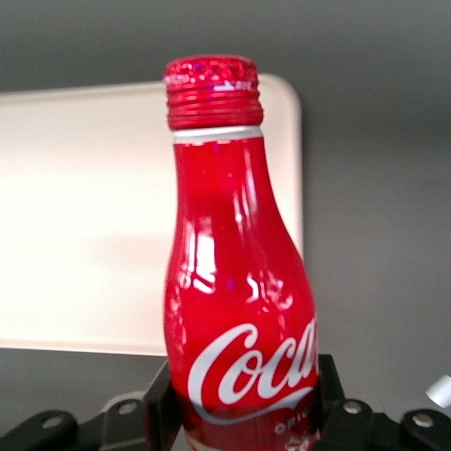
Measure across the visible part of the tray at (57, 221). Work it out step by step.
Real span ≈ 26.3 cm
Edge pixels: (60, 350), (61, 90)
Span in the image = √((61 - 60)² + (350 - 90)²) = 260 px
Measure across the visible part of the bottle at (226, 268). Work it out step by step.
Real span ≈ 3.9 cm
Edge pixels: (168, 272), (303, 265)
Span in the image = √((303 - 168)² + (272 - 265)²) = 135 px
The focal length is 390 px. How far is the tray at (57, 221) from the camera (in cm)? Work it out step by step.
Distance from the camera = focal length · real span / span in the image = 390 · 26.3 / 260 = 39.5 cm
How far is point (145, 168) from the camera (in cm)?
36.2
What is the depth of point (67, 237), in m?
0.38
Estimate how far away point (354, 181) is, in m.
0.34
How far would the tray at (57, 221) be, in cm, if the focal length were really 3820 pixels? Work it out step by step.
Distance from the camera = focal length · real span / span in the image = 3820 · 26.3 / 260 = 386.4 cm
